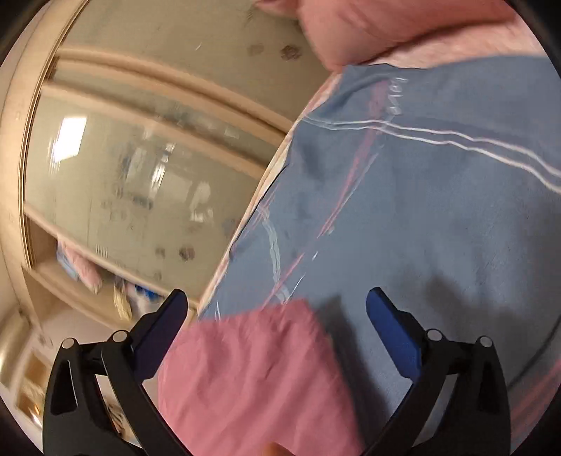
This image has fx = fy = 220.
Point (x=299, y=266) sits twenty-nine centimetres from the camera.
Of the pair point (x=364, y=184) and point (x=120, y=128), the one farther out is point (x=120, y=128).
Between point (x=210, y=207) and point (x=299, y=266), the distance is seventy centimetres.
